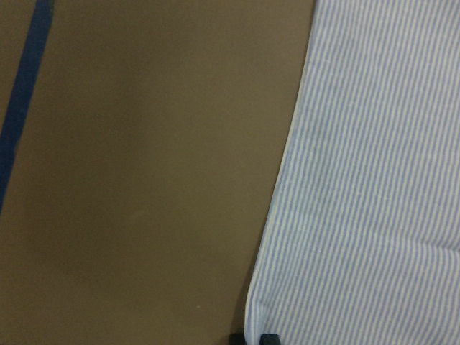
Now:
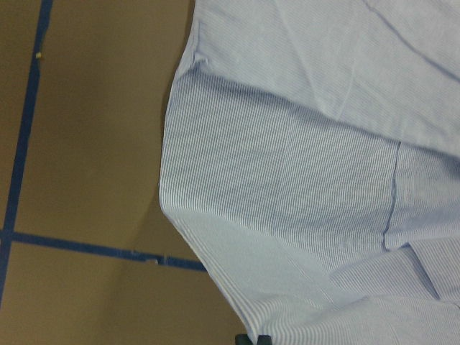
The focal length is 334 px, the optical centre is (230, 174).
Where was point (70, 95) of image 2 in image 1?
[107, 55]
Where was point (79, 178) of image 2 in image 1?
[111, 226]
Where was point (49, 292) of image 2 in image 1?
out of view
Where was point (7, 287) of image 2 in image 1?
out of view
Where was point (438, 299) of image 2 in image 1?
out of view
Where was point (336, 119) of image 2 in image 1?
out of view
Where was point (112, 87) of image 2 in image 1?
[189, 37]
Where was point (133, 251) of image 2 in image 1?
out of view
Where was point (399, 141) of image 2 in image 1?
out of view
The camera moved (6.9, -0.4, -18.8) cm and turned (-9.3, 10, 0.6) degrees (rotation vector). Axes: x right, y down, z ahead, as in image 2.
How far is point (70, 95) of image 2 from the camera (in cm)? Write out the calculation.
In image 1: (107, 55)
Lens distortion: small
Corrected for the turn = (107, 55) rotated by (9.3, -10, -0.6) degrees = (20, -23)
Disparity in y = -23 - 95 = -118 px
Pixels from centre = -23 - 174 = -197 px
Depth = (focal length · move down - pixels from centre · move ahead) / disparity = (334 · (-0.4) - (-197) · (-18.8)) / (-118) = (-133.6 - 3703.6) / (-118) = -3837.2 / (-118) = 32.5 cm
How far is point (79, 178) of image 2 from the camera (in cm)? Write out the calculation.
In image 1: (111, 226)
Lens distortion: small
Corrected for the turn = (111, 226) rotated by (9.3, -10, -0.6) degrees = (43, 175)
Disparity in x = 43 - 79 = -36 px
Pixels from centre = 43 - 230 = -187 px
Depth = (focal length · move right - pixels from centre · move ahead) / disparity = (334 · 6.9 - (-187) · (-18.8)) / (-36) = (2304.6 - 3515.6) / (-36) = -1211 / (-36) = 33.6 cm
